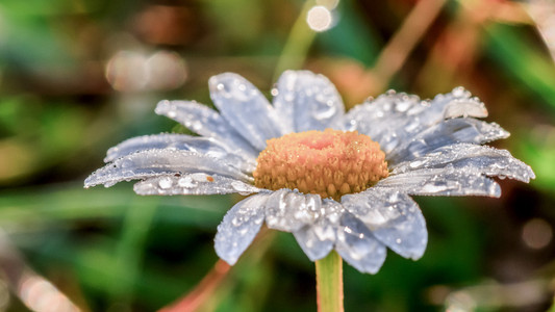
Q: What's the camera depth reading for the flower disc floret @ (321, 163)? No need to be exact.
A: Approx. 0.10 m
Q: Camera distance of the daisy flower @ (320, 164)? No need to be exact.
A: Approx. 0.10 m
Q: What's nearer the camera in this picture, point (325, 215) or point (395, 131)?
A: Point (325, 215)
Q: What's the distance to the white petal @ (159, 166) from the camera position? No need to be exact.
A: Approx. 0.10 m
